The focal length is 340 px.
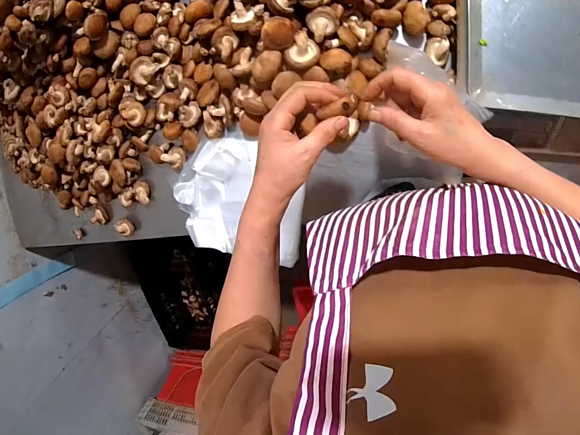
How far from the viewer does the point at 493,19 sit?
0.36 m

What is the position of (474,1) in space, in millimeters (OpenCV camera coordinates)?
(241, -308, 354)

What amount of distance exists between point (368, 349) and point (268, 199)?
0.19 metres

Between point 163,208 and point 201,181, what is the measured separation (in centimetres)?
33.2

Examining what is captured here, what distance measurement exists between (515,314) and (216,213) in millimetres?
558

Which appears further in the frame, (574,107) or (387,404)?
(574,107)

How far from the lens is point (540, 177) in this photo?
0.889 feet

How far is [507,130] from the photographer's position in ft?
1.49

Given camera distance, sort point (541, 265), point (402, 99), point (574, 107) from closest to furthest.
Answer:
point (541, 265), point (402, 99), point (574, 107)

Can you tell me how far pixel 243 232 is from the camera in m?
0.37

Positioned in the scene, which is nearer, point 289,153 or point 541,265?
point 541,265

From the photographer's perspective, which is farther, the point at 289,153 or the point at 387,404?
the point at 289,153

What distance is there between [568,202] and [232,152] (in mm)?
536

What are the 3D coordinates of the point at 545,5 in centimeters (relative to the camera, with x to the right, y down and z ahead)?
(36.3, -32.6, 32.6)

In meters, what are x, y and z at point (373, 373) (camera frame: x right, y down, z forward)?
(0.048, 0.101, 0.197)

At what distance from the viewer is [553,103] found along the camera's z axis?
369 millimetres

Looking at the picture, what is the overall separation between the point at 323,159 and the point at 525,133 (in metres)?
0.36

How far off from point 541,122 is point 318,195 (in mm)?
421

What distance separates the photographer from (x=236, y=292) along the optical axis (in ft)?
1.24

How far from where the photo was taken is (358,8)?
47.5cm

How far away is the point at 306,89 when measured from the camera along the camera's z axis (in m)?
0.33

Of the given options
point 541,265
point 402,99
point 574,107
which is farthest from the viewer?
point 574,107

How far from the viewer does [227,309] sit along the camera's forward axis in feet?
1.26
